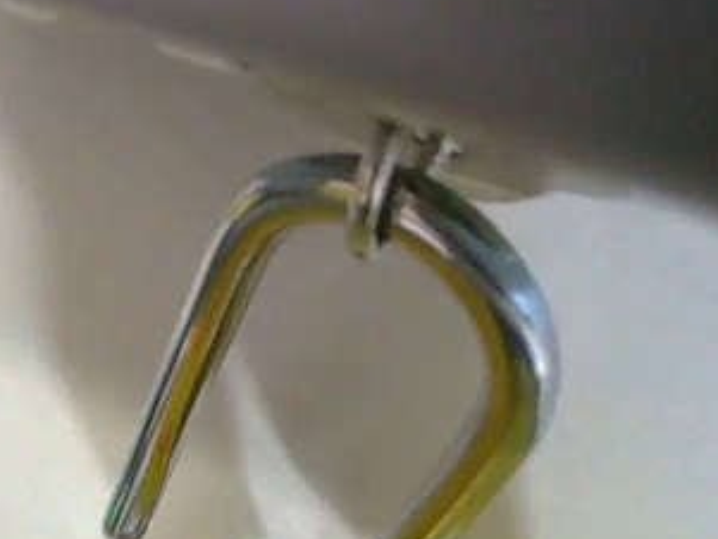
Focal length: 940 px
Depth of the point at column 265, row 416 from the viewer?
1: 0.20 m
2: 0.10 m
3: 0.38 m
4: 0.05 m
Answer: 2: 0.10 m
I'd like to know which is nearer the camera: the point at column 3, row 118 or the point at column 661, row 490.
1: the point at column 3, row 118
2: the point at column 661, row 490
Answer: 2: the point at column 661, row 490
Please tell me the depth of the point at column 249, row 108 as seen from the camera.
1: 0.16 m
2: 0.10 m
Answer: 2: 0.10 m
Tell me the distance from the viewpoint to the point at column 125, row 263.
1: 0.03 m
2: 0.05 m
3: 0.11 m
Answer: 3: 0.11 m
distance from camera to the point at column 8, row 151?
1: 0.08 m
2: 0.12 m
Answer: 2: 0.12 m
